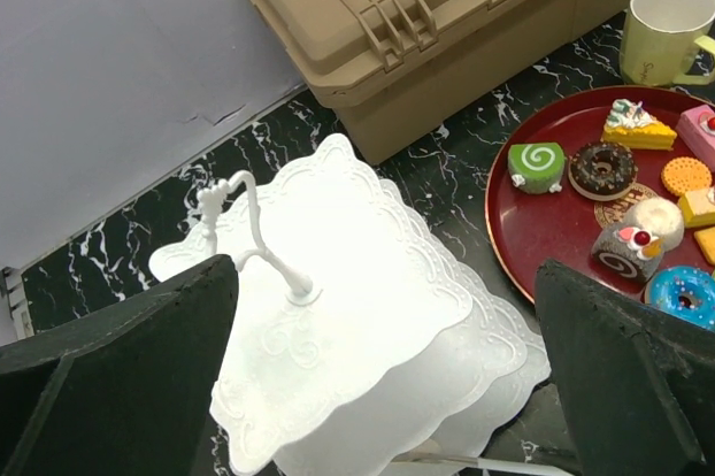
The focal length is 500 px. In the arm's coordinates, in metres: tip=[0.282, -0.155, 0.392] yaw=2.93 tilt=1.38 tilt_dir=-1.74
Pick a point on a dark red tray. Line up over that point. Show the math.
Dark red tray: at (541, 225)
Where the gripper would land: (430, 348)
Gap right in the image ≈ 0.096 m
Gap up in the image ≈ 0.182 m
Image right, in the arm's axes = (cos(yaw), sin(yaw)) = (cos(2.93), sin(2.93)) = (-0.978, 0.210)
Image up, in the arm's axes = (-sin(yaw), cos(yaw)) = (-0.210, -0.978)
Move = gap right · image right + gap up · image up = 0.096 · (-0.978, 0.210) + 0.182 · (-0.210, -0.978) = (-0.132, -0.158) m
Goal = tip + move = (0.282, -0.155) + (-0.132, -0.158) = (0.150, -0.313) m
Length of the move = √((-0.132)² + (-0.158)²) = 0.206 m
Lined up already (within 0.02 m)? 0.206 ≥ 0.02, so no
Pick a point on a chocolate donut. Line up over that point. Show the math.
Chocolate donut: at (602, 174)
Where the gripper would land: (430, 348)
Gap right in the image ≈ 0.162 m
Gap up in the image ≈ 0.222 m
Image right, in the arm's axes = (cos(yaw), sin(yaw)) = (cos(2.93), sin(2.93)) = (-0.978, 0.210)
Image up, in the arm's axes = (-sin(yaw), cos(yaw)) = (-0.210, -0.978)
Move = gap right · image right + gap up · image up = 0.162 · (-0.978, 0.210) + 0.222 · (-0.210, -0.978) = (-0.205, -0.183) m
Goal = tip + move = (0.282, -0.155) + (-0.205, -0.183) = (0.077, -0.338) m
Length of the move = √((-0.205)² + (-0.183)²) = 0.275 m
Lined up already (within 0.02 m)? 0.275 ≥ 0.02, so no
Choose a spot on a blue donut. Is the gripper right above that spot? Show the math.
Blue donut: at (683, 291)
Where the gripper would land: (430, 348)
Gap right in the image ≈ 0.210 m
Gap up in the image ≈ 0.092 m
Image right, in the arm's axes = (cos(yaw), sin(yaw)) = (cos(2.93), sin(2.93)) = (-0.978, 0.210)
Image up, in the arm's axes = (-sin(yaw), cos(yaw)) = (-0.210, -0.978)
Move = gap right · image right + gap up · image up = 0.210 · (-0.978, 0.210) + 0.092 · (-0.210, -0.978) = (-0.225, -0.046) m
Goal = tip + move = (0.282, -0.155) + (-0.225, -0.046) = (0.057, -0.201) m
Length of the move = √((-0.225)² + (-0.046)²) = 0.230 m
Lined up (within 0.02 m)? 0.230 ≥ 0.02, so no
